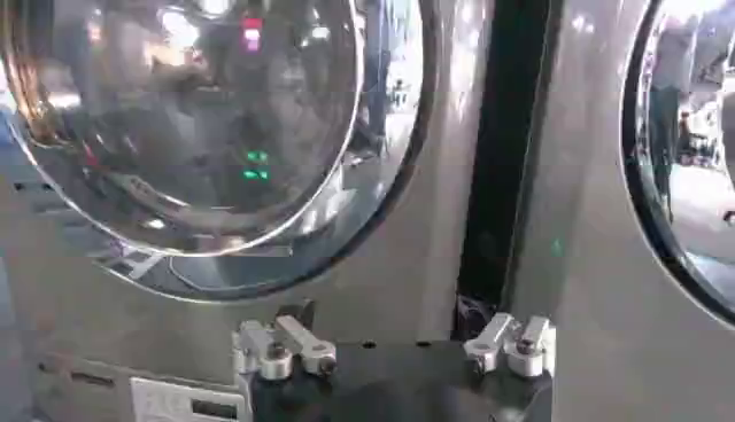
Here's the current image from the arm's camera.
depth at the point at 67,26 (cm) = 50
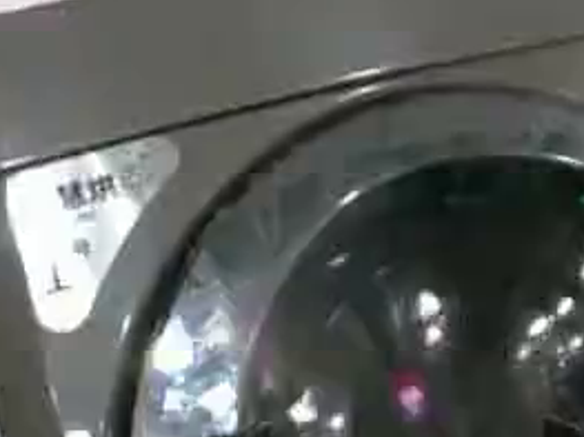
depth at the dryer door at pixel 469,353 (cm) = 55
